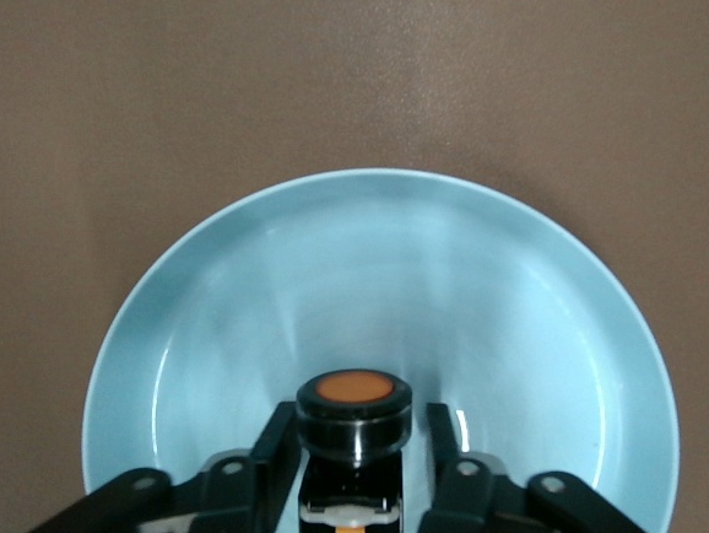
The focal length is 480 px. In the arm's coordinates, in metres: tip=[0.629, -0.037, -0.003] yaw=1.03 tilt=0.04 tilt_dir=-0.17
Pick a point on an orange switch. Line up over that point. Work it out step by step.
Orange switch: pixel (353, 458)
Spot straight below the gripper: (361, 445)
Error right in the image ~ 0.000 m
Error up in the image ~ 0.015 m, ignoring height (the point only appears below the landing spot because of the viewpoint)
Image right, in the arm's axes = (cos(yaw), sin(yaw)) = (cos(1.03), sin(1.03)) = (0.515, 0.857)
Image up, in the arm's axes = (-sin(yaw), cos(yaw)) = (-0.857, 0.515)
Move = error right * image right + error up * image up = 0.000 * (0.515, 0.857) + 0.015 * (-0.857, 0.515) = (-0.013, 0.008) m
New position = tip + move = (0.629, -0.037) + (-0.013, 0.008) = (0.616, -0.029) m
Distance to move = sqrt((-0.013)**2 + 0.008**2) = 0.015 m
Lined up before the move (within 0.02 m)? 0.015 < 0.02, so yes
